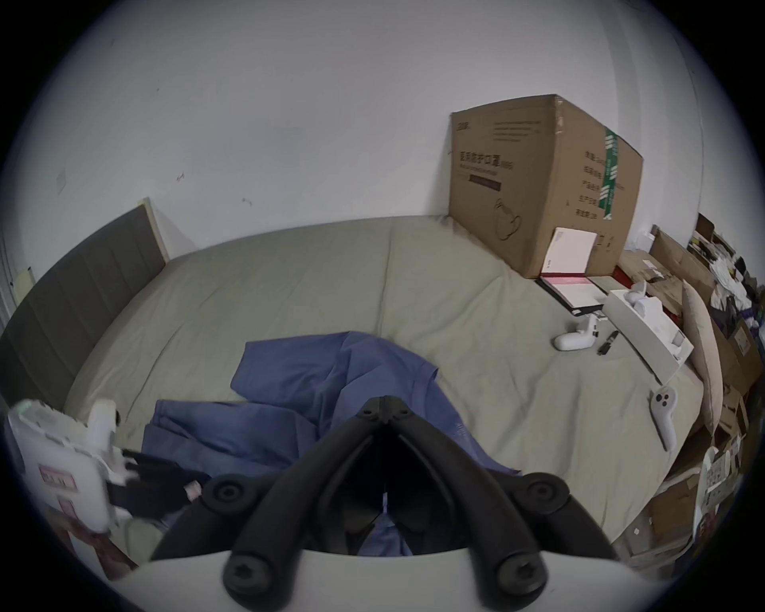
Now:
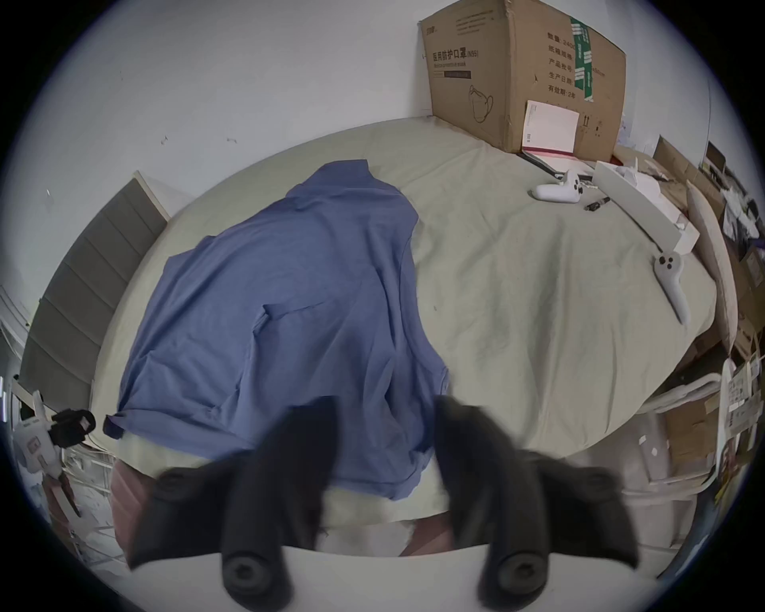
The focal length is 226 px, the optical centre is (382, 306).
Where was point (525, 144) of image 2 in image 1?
[544, 270]
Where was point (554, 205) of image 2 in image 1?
[573, 355]
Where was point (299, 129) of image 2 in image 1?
[316, 209]
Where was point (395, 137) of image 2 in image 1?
[416, 245]
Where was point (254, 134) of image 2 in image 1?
[270, 201]
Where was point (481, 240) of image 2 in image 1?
[512, 414]
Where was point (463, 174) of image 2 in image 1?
[491, 317]
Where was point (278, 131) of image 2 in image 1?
[295, 205]
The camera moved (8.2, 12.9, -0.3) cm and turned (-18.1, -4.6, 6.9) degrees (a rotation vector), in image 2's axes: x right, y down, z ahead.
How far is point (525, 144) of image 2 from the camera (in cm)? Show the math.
In image 1: (544, 270)
Lens distortion: too large to triangulate
Depth by eye ≈ 42.8 cm
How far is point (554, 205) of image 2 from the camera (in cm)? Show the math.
In image 1: (573, 355)
Lens distortion: too large to triangulate
Depth by eye ≈ 30.1 cm
